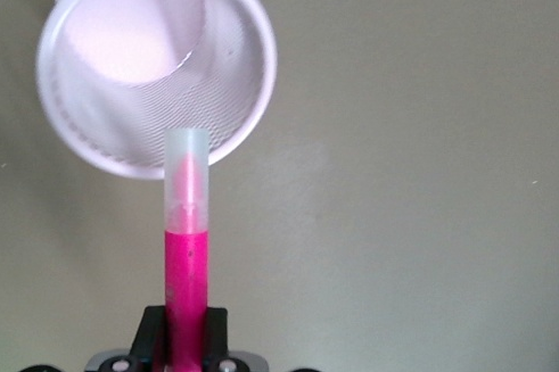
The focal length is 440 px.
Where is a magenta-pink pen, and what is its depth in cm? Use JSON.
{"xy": [187, 145], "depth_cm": 14.7}
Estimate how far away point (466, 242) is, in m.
0.467
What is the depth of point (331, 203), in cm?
37.6
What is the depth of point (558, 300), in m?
0.610
